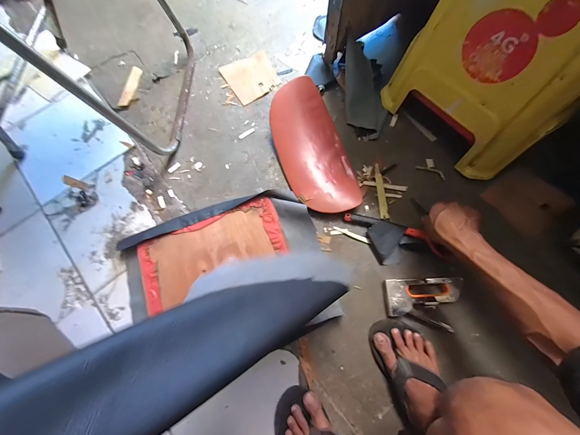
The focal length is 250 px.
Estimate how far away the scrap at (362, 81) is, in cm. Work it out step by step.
Opposite edges: (358, 41), (362, 138)
True size ~ 27.6 cm
Apparent size = sqrt((362 - 358)**2 + (138 - 41)**2) = 97 px
Distance = focal length * true size / apparent size = 250 * 27.6 / 97 = 71.1 cm
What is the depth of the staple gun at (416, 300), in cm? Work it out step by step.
Opposite edges: (382, 286), (462, 286)
True size ~ 18.2 cm
Apparent size = 462 - 382 = 80 px
Distance = focal length * true size / apparent size = 250 * 18.2 / 80 = 56.9 cm
